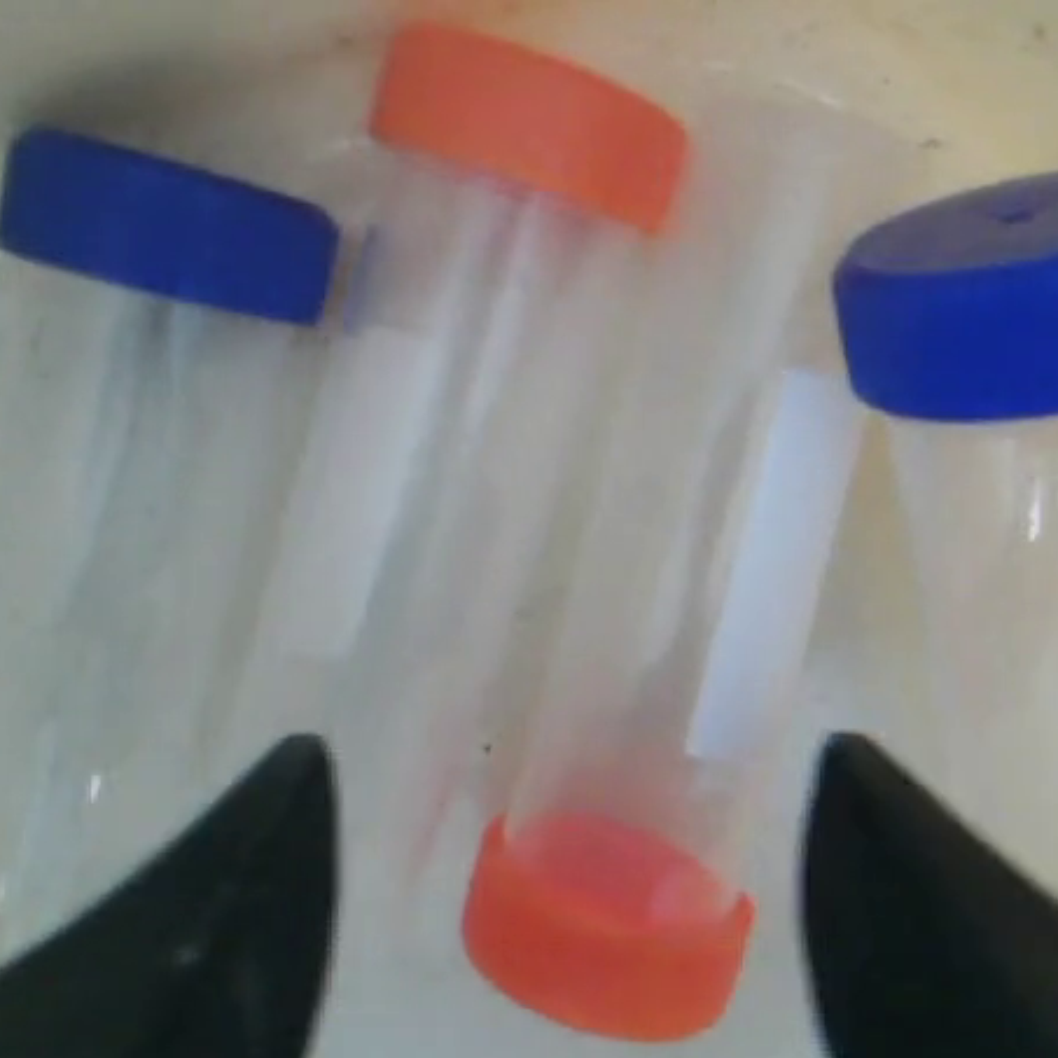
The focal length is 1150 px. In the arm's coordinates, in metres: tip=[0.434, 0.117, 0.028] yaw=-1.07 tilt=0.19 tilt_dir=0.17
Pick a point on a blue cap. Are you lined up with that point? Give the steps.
Blue cap: at (106, 211)
Spot straight below the gripper: (562, 729)
Gap right in the picture ≈ -0.047 m
Gap up in the picture ≈ 0.061 m
Picture right, in the arm's axes = (cos(yaw), sin(yaw)) = (cos(-1.07), sin(-1.07)) = (0.480, -0.877)
Picture up, in the arm's axes = (-sin(yaw), cos(yaw)) = (0.877, 0.480)
Move = gap right · picture right + gap up · picture up = -0.047 · (0.480, -0.877) + 0.061 · (0.877, 0.480) = (0.031, 0.070) m
New position = tip + move = (0.434, 0.117) + (0.031, 0.070) = (0.465, 0.187) m
Distance to move = √(0.031² + 0.070²) = 0.077 m
Lined up (within 0.02 m)? 0.077 ≥ 0.02, so no
